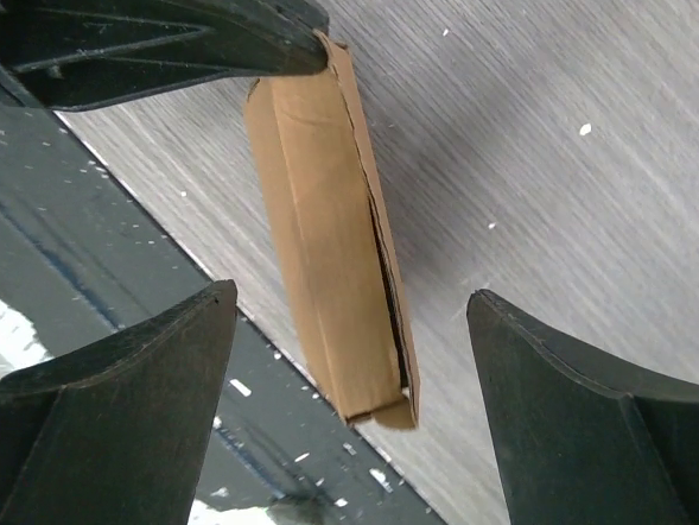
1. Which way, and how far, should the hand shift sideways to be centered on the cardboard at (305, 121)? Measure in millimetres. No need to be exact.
left by 15 millimeters
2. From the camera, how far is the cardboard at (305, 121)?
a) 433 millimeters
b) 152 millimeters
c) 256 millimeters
b
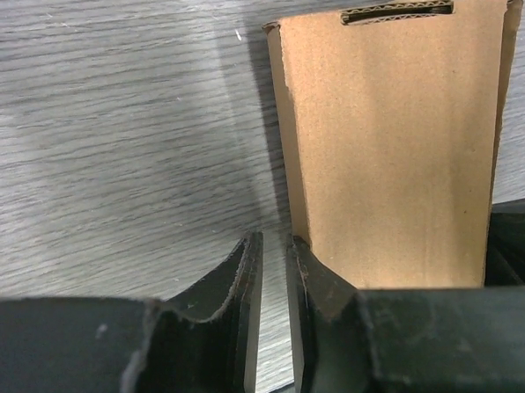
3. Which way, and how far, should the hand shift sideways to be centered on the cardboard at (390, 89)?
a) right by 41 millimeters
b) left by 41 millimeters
a
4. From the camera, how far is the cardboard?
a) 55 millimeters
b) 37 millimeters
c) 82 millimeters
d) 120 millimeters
d
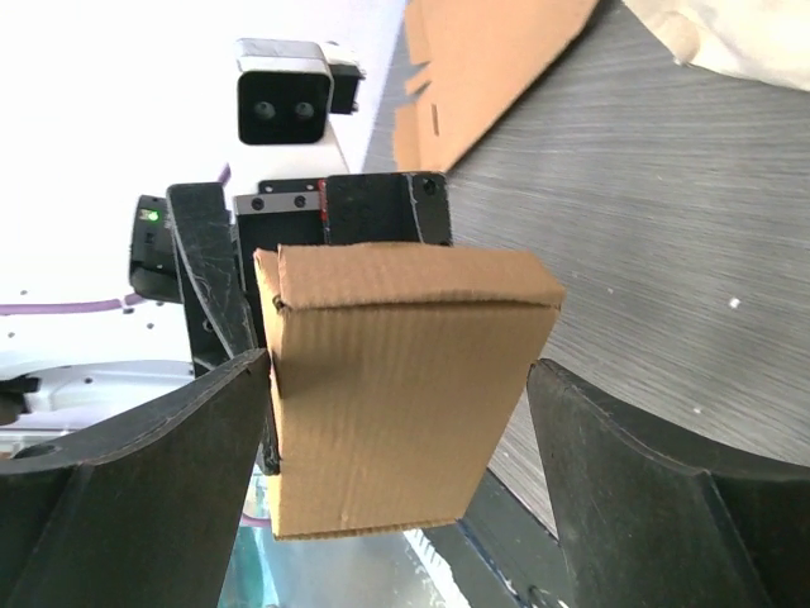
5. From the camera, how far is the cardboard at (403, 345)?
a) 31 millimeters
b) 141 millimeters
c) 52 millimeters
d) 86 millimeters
b
